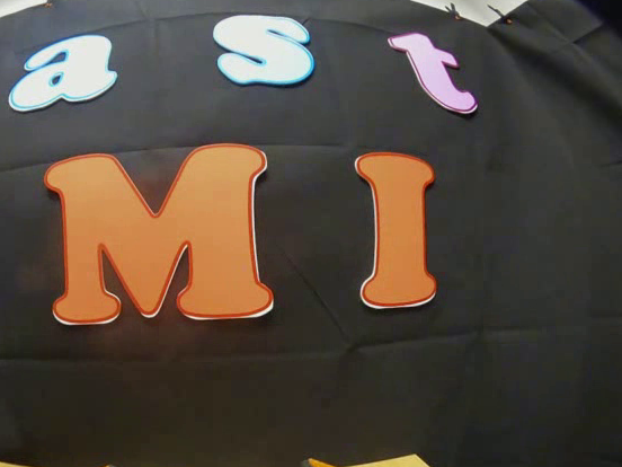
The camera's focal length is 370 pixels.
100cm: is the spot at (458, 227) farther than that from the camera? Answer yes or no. No
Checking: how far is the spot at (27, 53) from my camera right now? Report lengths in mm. It's roughly 521mm from the lens.
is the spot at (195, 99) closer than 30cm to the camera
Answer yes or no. No
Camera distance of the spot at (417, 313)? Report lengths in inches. It's 24.7in away.
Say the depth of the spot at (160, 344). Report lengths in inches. Roughly 19.9in from the viewpoint.
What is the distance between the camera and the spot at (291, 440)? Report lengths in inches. Maybe 22.1in.
